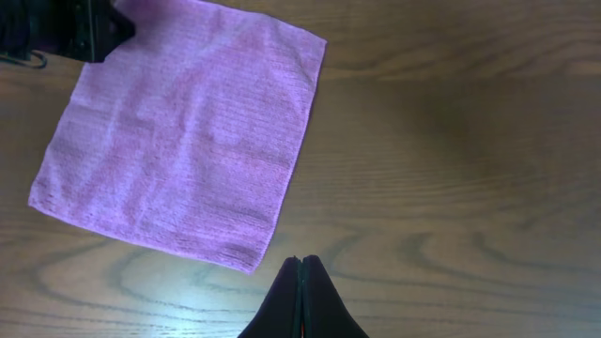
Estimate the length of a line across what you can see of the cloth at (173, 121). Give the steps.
Real span ≈ 28.7 cm
Opposite edges: (74, 90), (296, 160)
Span in the image = √((296 − 74)² + (160 − 90)²) = 233 px
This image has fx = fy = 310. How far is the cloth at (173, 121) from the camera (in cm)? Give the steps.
Depth = focal length × real span / span in the image = 310 × 28.7 / 233 = 38.2 cm
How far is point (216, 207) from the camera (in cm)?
34.4
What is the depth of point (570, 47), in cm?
36.3
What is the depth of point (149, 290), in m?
0.335
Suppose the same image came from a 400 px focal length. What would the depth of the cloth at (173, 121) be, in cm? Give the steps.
Depth = focal length × real span / span in the image = 400 × 28.7 / 233 = 49.3 cm
